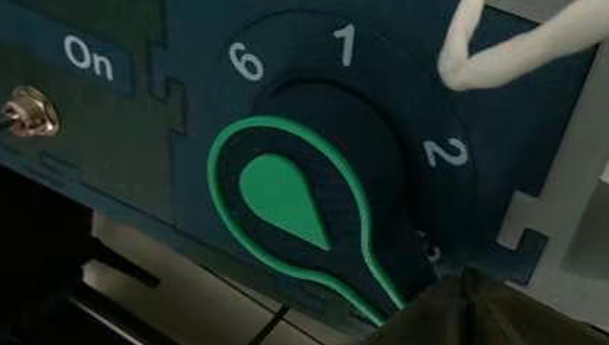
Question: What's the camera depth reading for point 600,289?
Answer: 5.2 inches

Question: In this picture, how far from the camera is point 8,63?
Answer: 8.0 inches

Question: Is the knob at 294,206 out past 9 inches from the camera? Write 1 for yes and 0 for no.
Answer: 0

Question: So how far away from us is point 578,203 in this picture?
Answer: 4.9 inches

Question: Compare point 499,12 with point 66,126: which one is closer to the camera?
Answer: Point 499,12

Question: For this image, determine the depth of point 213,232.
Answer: 7.6 inches

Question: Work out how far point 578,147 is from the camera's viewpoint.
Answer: 4.7 inches

